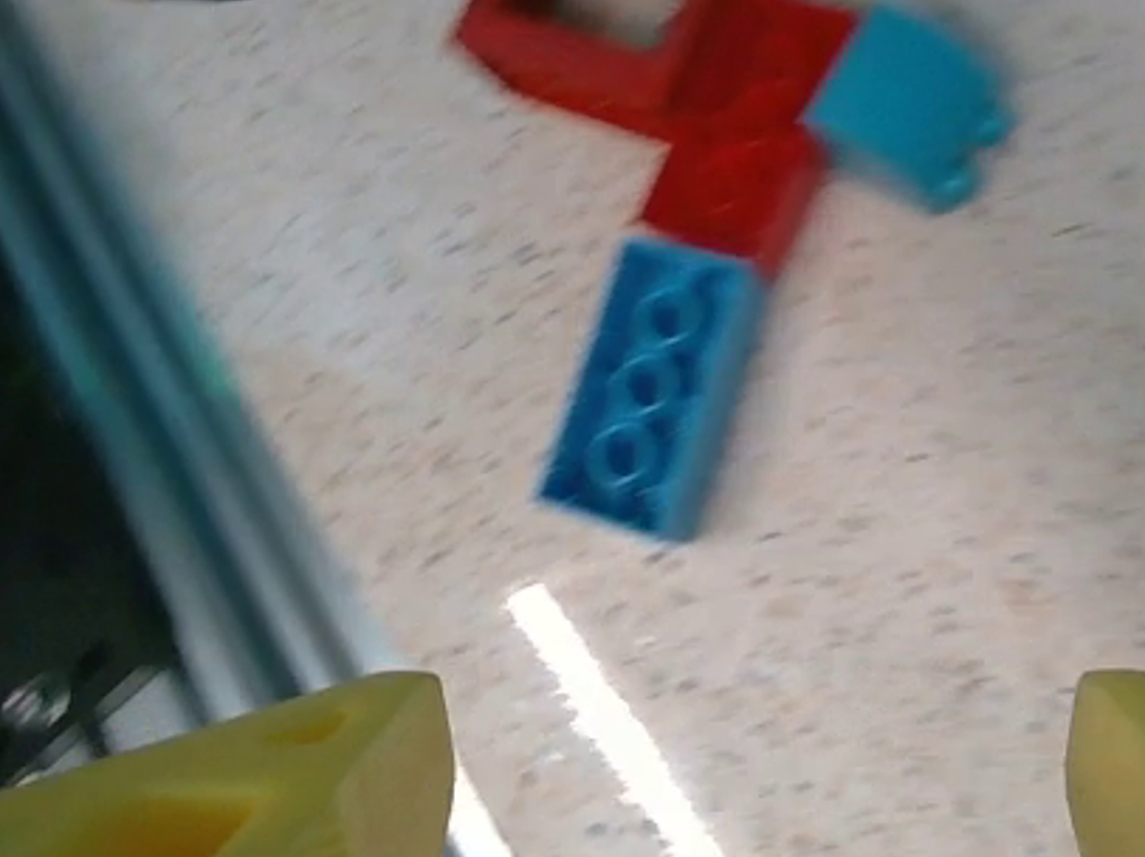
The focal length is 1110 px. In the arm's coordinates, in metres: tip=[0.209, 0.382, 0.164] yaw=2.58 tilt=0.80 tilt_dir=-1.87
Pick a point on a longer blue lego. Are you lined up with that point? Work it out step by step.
Longer blue lego: at (658, 390)
Where the gripper would land if lowered vertically: (947, 690)
Gap right in the image ≈ -0.057 m
Gap up in the image ≈ 0.064 m
Image right, in the arm's axes = (cos(yaw), sin(yaw)) = (cos(2.58), sin(2.58)) = (-0.846, 0.533)
Image up, in the arm's axes = (-sin(yaw), cos(yaw)) = (-0.533, -0.846)
Move = gap right · image right + gap up · image up = -0.057 · (-0.846, 0.533) + 0.064 · (-0.533, -0.846) = (0.014, -0.085) m
Target = tip + move = (0.209, 0.382) + (0.014, -0.085) = (0.223, 0.297) m
Length of the move = √(0.014² + (-0.085)²) = 0.086 m
Lined up (within 0.02 m)? 0.086 ≥ 0.02, so no
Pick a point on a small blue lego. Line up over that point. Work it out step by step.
Small blue lego: at (909, 108)
Where the gripper would land if lowered vertically: (947, 690)
Gap right in the image ≈ 0.003 m
Gap up in the image ≈ 0.120 m
Image right, in the arm's axes = (cos(yaw), sin(yaw)) = (cos(2.58), sin(2.58)) = (-0.846, 0.533)
Image up, in the arm's axes = (-sin(yaw), cos(yaw)) = (-0.533, -0.846)
Move = gap right · image right + gap up · image up = 0.003 · (-0.846, 0.533) + 0.120 · (-0.533, -0.846) = (-0.066, -0.100) m
Target = tip + move = (0.209, 0.382) + (-0.066, -0.100) = (0.143, 0.282) m
Length of the move = √((-0.066)² + (-0.100)²) = 0.120 m
Lined up before the move (within 0.02 m)? 0.120 ≥ 0.02, so no
